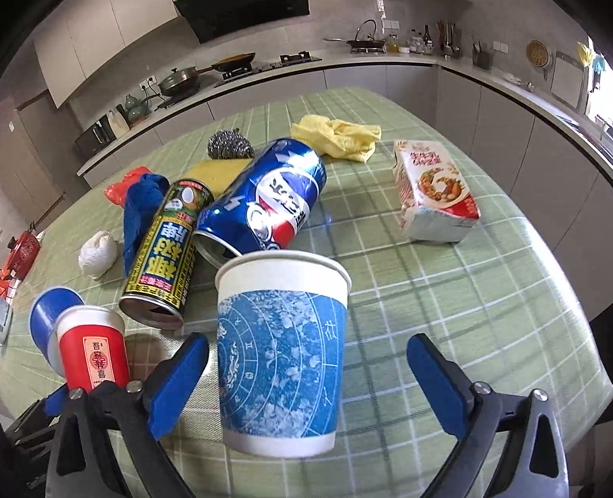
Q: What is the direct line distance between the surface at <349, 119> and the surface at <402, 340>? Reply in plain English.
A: The surface at <349, 119> and the surface at <402, 340> are 32.8 cm apart.
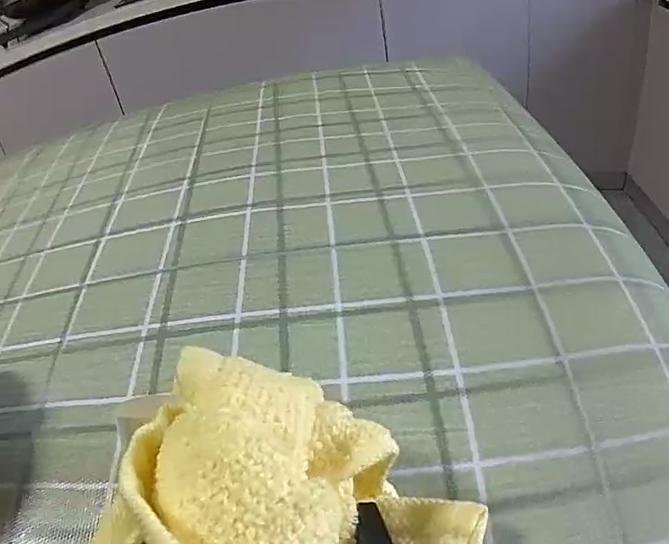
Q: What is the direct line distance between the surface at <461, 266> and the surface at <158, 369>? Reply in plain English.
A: The surface at <461, 266> and the surface at <158, 369> are 11.7 cm apart.
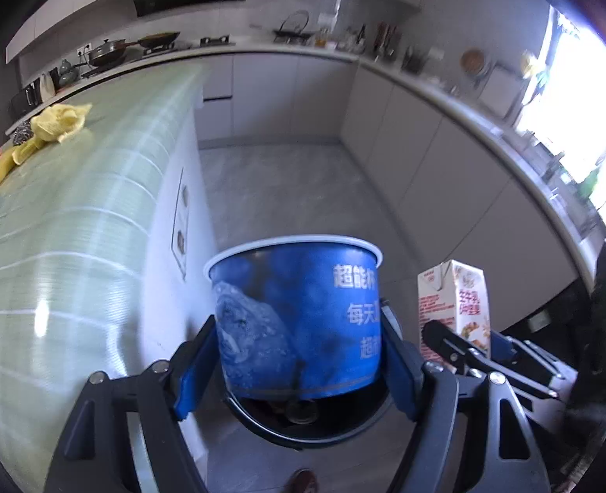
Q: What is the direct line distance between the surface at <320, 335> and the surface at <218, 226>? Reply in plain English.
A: The surface at <320, 335> and the surface at <218, 226> are 121.4 cm apart.
